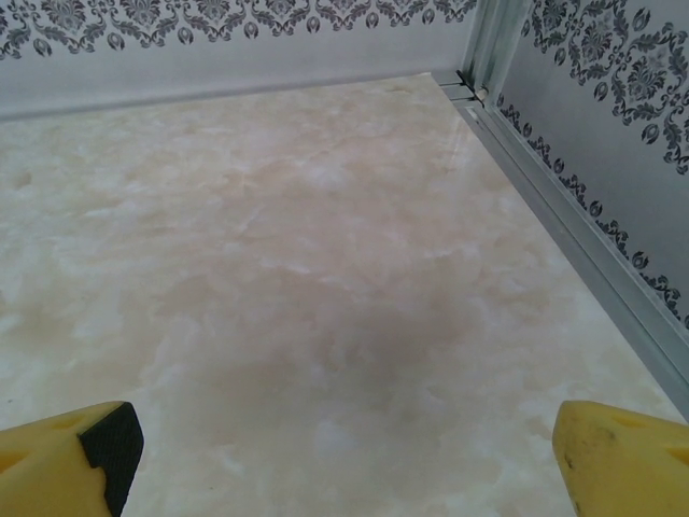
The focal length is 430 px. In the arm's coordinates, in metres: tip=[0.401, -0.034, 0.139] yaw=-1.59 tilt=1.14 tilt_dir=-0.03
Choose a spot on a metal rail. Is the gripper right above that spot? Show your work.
Metal rail: pixel (581, 253)
Spot straight below the gripper: below the image
Error right in the image ≈ 0.177 m
Error up in the image ≈ 0.169 m
Image right, in the arm's axes = (cos(yaw), sin(yaw)) = (cos(-1.59), sin(-1.59)) = (-0.019, -1.000)
Image up, in the arm's axes = (-sin(yaw), cos(yaw)) = (1.000, -0.019)
Move = error right · image right + error up · image up = 0.177 · (-0.019, -1.000) + 0.169 · (1.000, -0.019) = (0.166, -0.180) m
New position = tip + move = (0.401, -0.034) + (0.166, -0.180) = (0.567, -0.214) m
Distance to move = √(0.166² + (-0.180)²) = 0.245 m
Lined up (within 0.02 m)? 0.245 ≥ 0.02, so no
